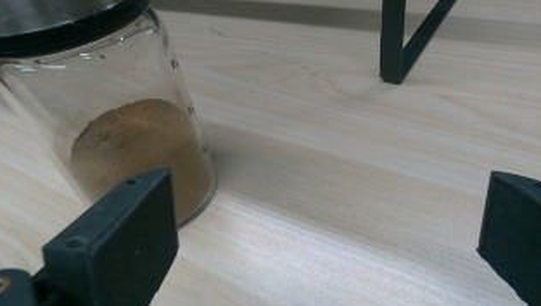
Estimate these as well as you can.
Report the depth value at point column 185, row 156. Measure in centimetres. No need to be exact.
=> Approx. 19 centimetres.
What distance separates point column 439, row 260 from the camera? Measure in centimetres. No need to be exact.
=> Approx. 16 centimetres.
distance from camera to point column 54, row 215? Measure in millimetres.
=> Approx. 217 millimetres.
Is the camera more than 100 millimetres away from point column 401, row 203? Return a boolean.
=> True
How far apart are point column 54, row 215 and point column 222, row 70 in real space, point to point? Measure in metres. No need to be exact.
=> Approx. 0.19 metres.
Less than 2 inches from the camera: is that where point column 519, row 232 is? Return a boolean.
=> False
